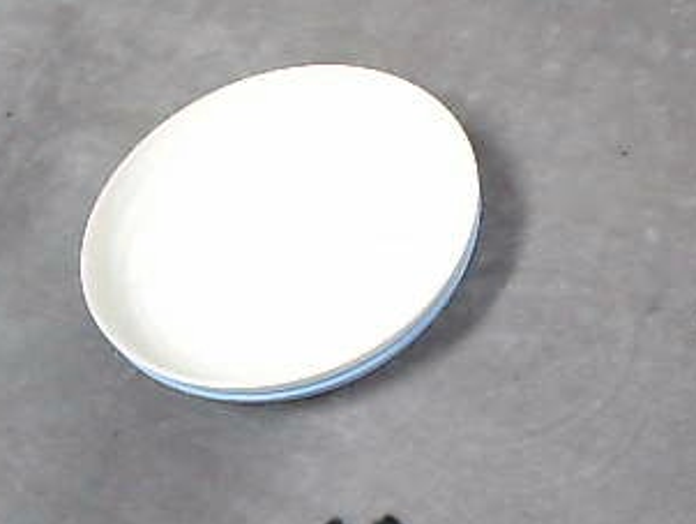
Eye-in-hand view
Distance, the blue plate at pixel (296, 388) to the spot at (579, 338)? Answer: 129mm
What's the depth to the white plate at pixel (282, 227)? Answer: 530mm
Say whether the spot at (335, 222) is located less than 400mm from the camera that shot this. Answer: No
Not the pixel distance, the real one: how far is the white plate at pixel (282, 227) from the spot at (335, 222)? Answer: 30mm
Estimate depth: the blue plate at pixel (296, 388). Answer: 460mm
